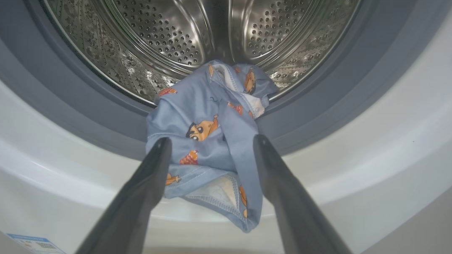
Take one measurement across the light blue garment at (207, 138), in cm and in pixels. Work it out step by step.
True size ≈ 16.7 cm
Edge pixels: (198, 204), (218, 60)
Size in pixels = √((218 − 198)² + (204 − 60)²) = 145 px
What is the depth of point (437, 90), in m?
0.164
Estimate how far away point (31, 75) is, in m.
0.156
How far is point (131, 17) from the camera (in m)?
0.483
